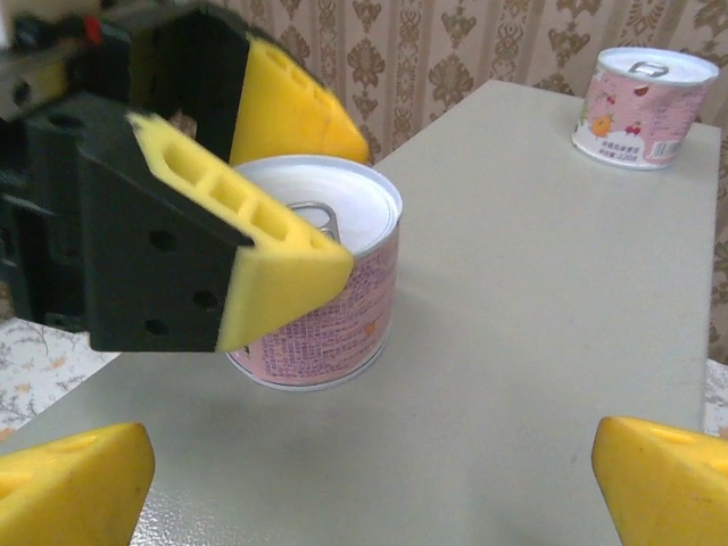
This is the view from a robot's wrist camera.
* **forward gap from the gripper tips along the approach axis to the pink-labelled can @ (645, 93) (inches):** 9
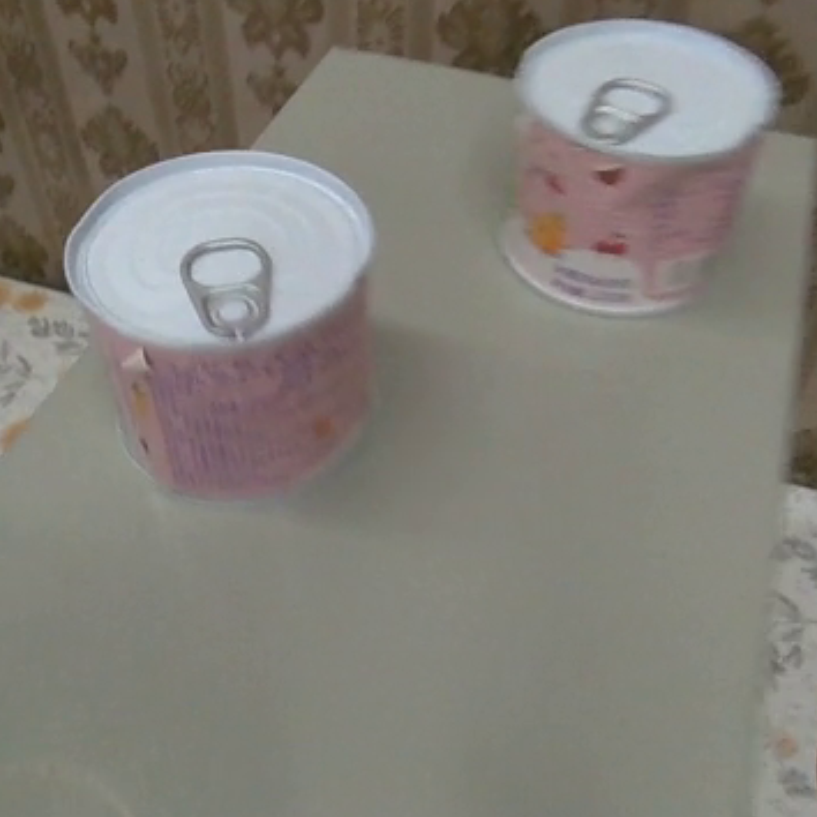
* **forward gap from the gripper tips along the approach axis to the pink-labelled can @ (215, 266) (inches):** 6
